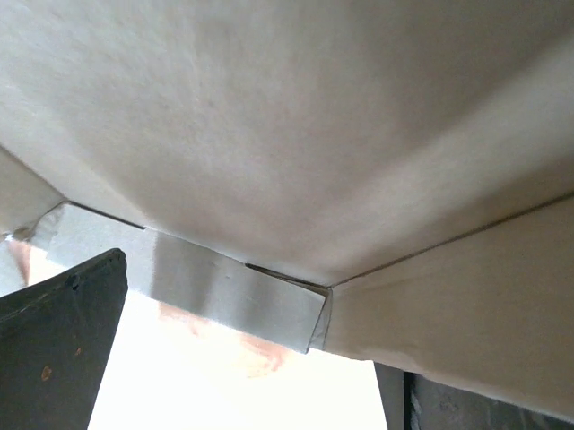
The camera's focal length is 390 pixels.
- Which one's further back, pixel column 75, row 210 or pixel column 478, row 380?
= pixel column 75, row 210
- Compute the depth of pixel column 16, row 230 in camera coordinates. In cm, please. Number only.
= 17.1
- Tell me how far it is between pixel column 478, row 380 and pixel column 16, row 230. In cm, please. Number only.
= 19.2
